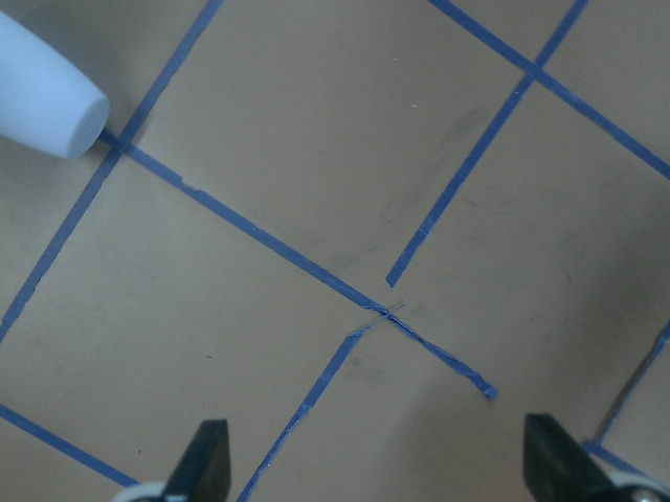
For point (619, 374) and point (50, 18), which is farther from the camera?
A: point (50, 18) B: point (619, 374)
B: point (619, 374)
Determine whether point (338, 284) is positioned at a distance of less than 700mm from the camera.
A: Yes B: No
A: Yes
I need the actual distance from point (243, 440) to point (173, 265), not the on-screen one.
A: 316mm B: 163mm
B: 163mm
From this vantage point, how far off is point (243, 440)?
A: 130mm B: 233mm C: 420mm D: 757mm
C: 420mm
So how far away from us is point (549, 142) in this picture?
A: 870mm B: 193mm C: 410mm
C: 410mm
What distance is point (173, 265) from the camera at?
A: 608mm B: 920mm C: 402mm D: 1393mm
C: 402mm
